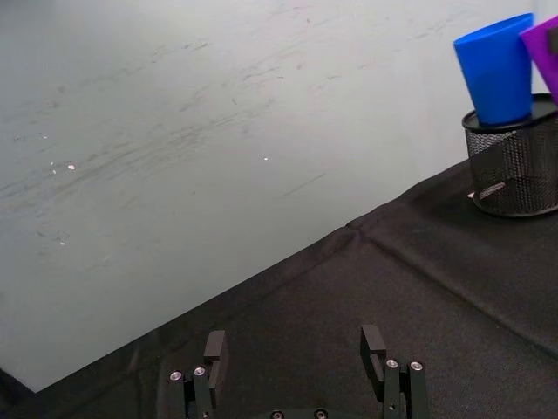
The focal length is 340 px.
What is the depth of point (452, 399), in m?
0.221
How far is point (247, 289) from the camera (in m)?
0.409
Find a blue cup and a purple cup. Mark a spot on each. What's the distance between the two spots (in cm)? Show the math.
Blue cup: at (493, 56), depth: about 28.8 cm
Purple cup: at (535, 38), depth: about 25.6 cm
Difference across the image: about 1.2 cm
Depth difference = 28.8 - 25.6 = 3.2 cm
Straight-line distance = sqrt(difference across the image^2 + depth difference^2) = sqrt(1.2^2 + 3.2^2) = 3.4 cm
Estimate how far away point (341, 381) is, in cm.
26.0
